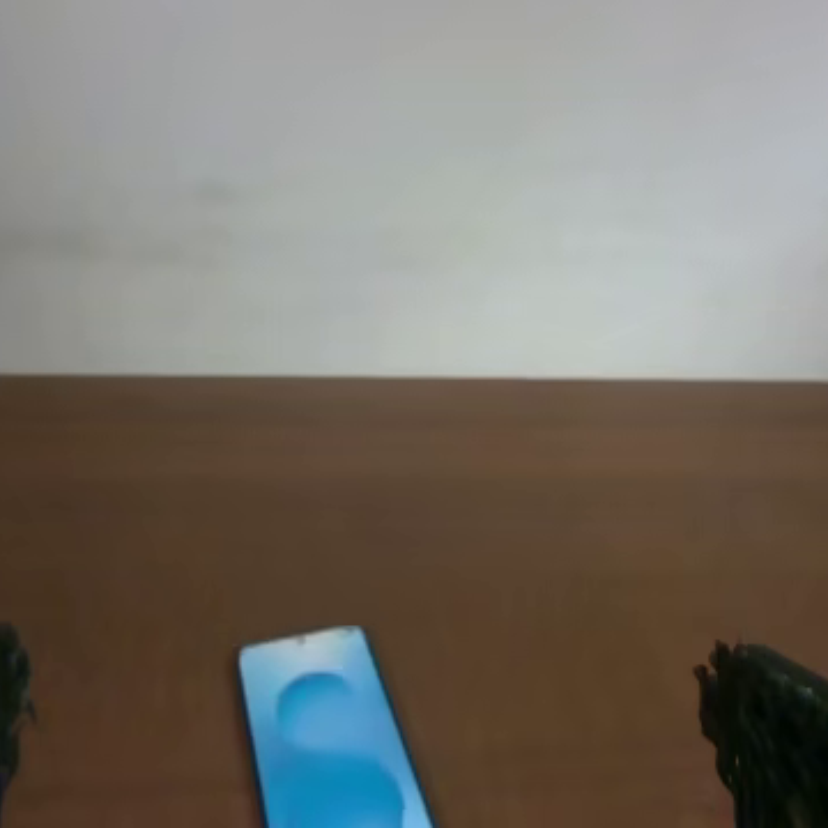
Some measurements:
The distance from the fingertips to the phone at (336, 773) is 11.9 inches.
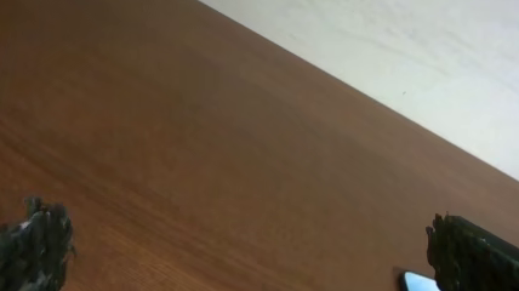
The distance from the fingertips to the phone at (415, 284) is 12.3 inches.
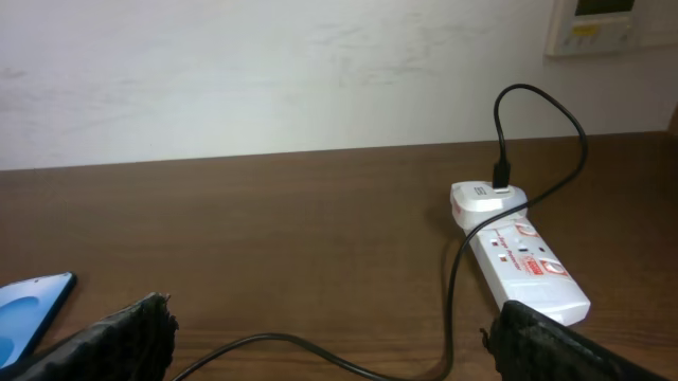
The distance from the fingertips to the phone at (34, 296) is 15.6 inches.
